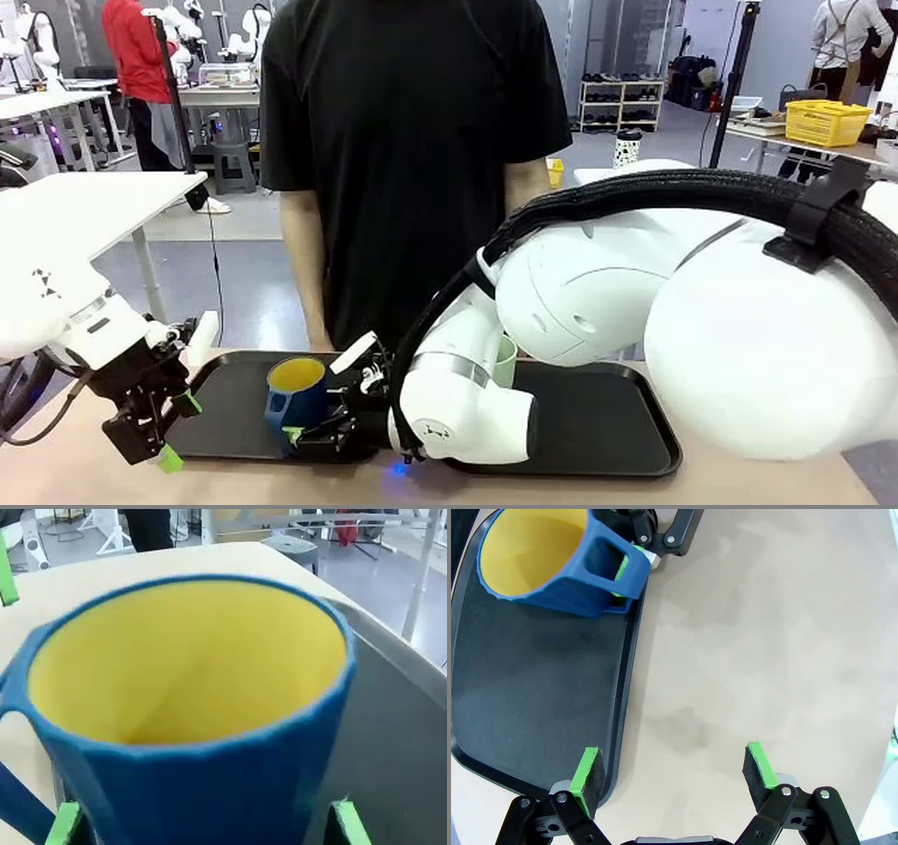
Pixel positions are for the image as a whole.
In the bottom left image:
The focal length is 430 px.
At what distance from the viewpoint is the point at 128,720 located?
0.403 ft

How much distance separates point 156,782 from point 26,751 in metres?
0.19

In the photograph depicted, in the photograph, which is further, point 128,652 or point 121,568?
point 121,568

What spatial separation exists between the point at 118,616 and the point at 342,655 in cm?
6.4

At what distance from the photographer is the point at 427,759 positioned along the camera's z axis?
23.1 centimetres

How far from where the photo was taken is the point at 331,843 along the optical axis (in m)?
0.13

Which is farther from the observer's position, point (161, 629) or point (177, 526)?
point (177, 526)

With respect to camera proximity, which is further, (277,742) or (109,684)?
(109,684)

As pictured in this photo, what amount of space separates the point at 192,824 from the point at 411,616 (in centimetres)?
202.1

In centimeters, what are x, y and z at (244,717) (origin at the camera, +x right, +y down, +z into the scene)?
(0.7, 1.2, 13.1)

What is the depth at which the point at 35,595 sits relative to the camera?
1.379 ft

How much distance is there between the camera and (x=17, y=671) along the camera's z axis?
0.09 m

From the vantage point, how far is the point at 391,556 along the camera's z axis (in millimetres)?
3292

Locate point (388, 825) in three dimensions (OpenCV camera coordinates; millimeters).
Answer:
(84, 73, 194)

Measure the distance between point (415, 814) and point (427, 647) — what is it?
2.12m

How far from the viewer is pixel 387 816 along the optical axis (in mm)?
198

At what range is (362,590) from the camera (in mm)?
2644
